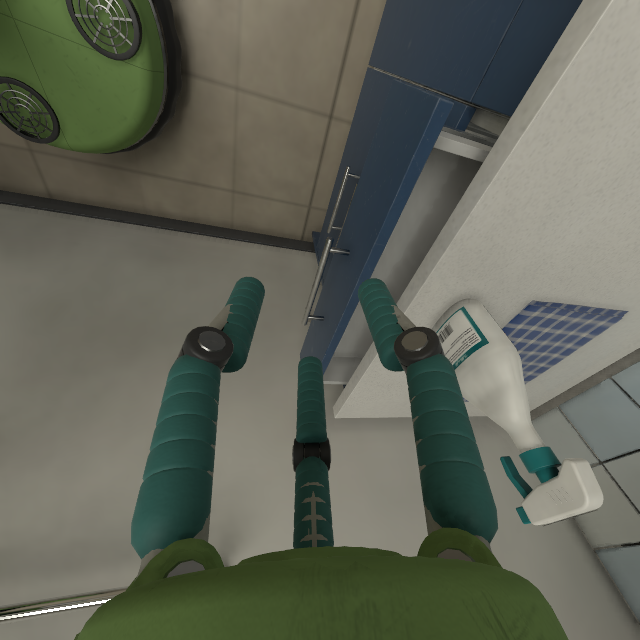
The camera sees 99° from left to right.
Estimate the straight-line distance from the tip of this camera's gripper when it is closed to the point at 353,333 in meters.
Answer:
0.551

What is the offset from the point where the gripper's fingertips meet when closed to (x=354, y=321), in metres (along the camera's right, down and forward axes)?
(0.085, -0.002, 0.511)

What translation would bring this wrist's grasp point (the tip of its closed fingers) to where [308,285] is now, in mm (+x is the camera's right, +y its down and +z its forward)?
(-43, -146, 979)

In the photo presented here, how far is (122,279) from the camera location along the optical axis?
88.0 centimetres

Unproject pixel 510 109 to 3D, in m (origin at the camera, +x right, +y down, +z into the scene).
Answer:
(0.224, -0.247, 0.320)

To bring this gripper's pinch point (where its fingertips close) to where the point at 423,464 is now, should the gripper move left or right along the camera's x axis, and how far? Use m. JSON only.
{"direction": "right", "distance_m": 0.028}

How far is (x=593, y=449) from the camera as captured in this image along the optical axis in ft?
2.230

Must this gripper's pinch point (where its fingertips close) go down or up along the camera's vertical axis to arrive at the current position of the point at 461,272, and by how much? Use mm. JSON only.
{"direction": "up", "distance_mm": 71}

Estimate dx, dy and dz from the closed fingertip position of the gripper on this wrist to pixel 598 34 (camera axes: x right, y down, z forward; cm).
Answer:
(22.2, -22.9, 8.4)

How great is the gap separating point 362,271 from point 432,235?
0.192 meters

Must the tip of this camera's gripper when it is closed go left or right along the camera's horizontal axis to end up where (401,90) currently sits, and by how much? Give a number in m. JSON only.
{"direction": "right", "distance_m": 0.103}

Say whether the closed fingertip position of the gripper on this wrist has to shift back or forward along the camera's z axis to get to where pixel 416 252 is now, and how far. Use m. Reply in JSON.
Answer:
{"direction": "forward", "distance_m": 0.389}

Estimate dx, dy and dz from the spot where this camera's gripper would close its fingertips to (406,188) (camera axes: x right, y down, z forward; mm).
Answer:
(105, -158, 187)

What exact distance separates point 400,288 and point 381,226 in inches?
10.06

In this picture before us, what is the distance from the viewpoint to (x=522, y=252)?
14.40 inches

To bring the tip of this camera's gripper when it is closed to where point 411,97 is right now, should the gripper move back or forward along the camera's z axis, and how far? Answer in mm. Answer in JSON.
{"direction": "forward", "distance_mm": 176}

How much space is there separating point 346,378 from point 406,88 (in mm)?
564

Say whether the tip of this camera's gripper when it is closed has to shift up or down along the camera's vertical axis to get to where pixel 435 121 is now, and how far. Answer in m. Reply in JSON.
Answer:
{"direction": "up", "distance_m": 0.203}

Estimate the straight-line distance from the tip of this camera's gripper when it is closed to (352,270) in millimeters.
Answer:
320

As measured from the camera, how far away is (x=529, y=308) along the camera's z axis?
0.447 metres
